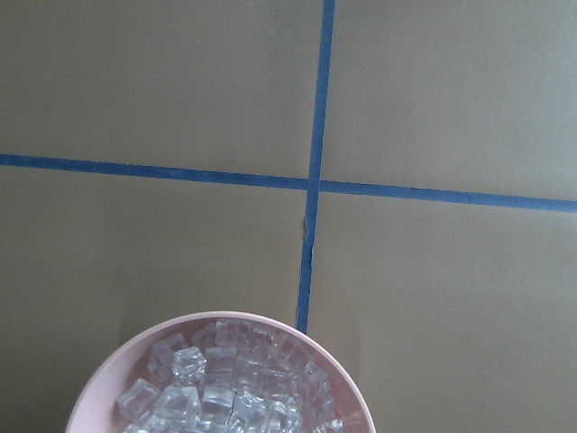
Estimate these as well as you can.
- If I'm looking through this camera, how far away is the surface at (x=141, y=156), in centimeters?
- 36.7 cm
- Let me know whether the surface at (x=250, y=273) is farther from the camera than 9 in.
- yes
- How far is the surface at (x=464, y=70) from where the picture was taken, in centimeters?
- 37.3 cm
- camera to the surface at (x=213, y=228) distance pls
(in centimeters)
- 36.5 cm
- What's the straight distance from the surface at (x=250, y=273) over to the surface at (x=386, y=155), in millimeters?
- 159 mm
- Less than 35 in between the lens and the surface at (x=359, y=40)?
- yes
